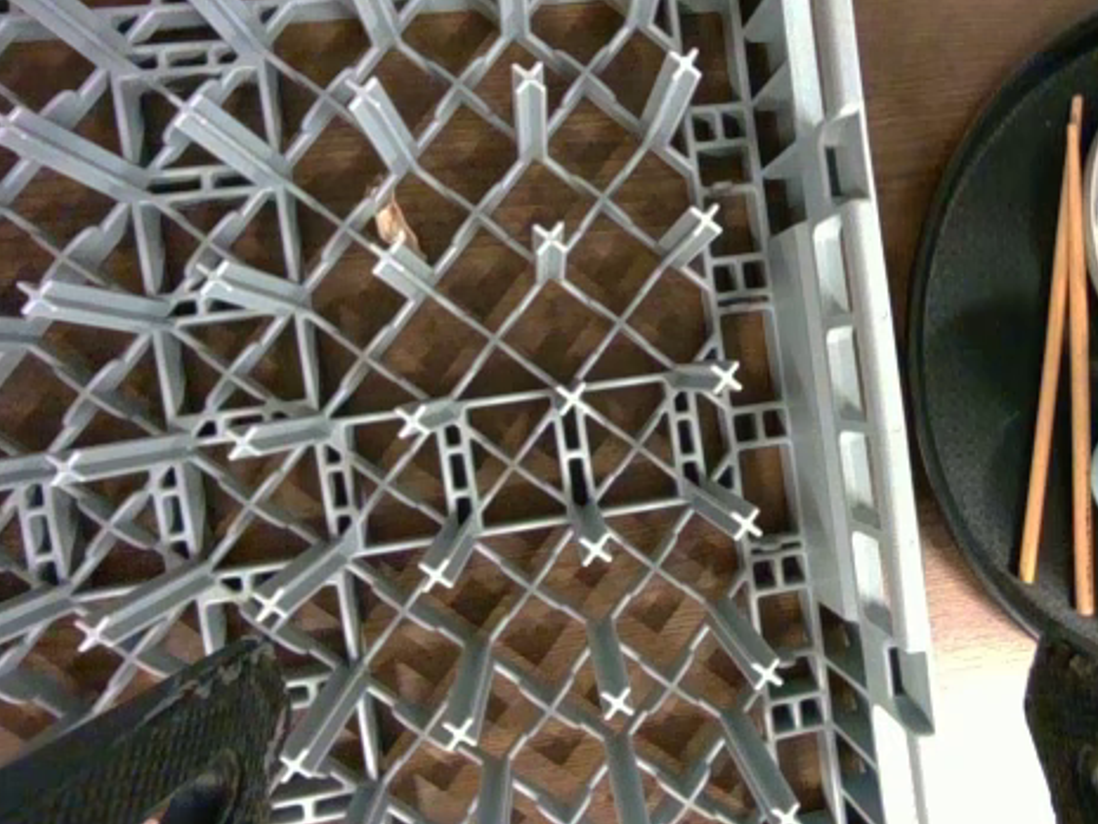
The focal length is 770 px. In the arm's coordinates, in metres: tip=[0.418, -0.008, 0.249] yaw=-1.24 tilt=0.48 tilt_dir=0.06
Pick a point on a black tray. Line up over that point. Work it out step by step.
Black tray: pixel (978, 305)
Spot straight below the gripper: (583, 485)
Error right in the picture ≈ 0.192 m
Error up in the picture ≈ 0.085 m
Picture right, in the arm's axes = (cos(yaw), sin(yaw)) = (cos(-1.24), sin(-1.24)) = (0.325, -0.946)
Picture up, in the arm's axes = (-sin(yaw), cos(yaw)) = (0.946, 0.325)
Move = error right · picture right + error up · picture up = 0.192 · (0.325, -0.946) + 0.085 · (0.946, 0.325) = (0.143, -0.154) m
Goal = tip + move = (0.418, -0.008) + (0.143, -0.154) = (0.561, -0.162) m
Distance to move = √(0.143² + (-0.154)²) = 0.210 m
Lined up already (within 0.02 m)? 0.210 ≥ 0.02, so no
